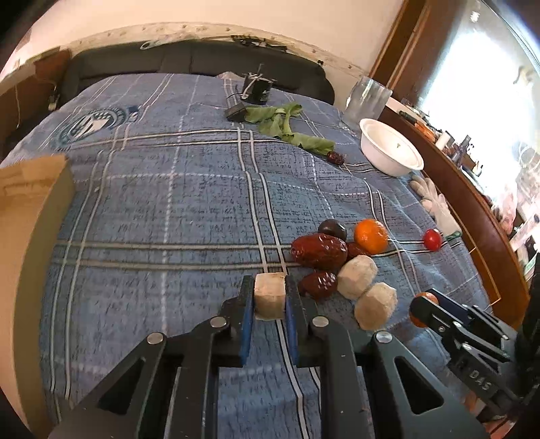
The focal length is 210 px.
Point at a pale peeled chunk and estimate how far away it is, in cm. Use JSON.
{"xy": [269, 296], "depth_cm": 10.3}
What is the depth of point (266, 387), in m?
0.092
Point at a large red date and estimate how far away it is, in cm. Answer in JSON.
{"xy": [319, 252], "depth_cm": 14.3}
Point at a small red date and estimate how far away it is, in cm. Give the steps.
Position in the image: (319, 284)
Endpoints: (314, 271), (321, 299)
Size in the image = √((321 − 314)² + (299 − 271)²) = 29 px
Actual size ≈ 2.0 cm
Depth = focal length × actual size ÷ size in the image = 210 × 2.0 ÷ 29 = 14.5 cm
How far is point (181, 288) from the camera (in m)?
0.117
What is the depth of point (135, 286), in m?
0.106
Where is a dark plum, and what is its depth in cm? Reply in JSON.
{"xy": [332, 229], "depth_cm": 16.7}
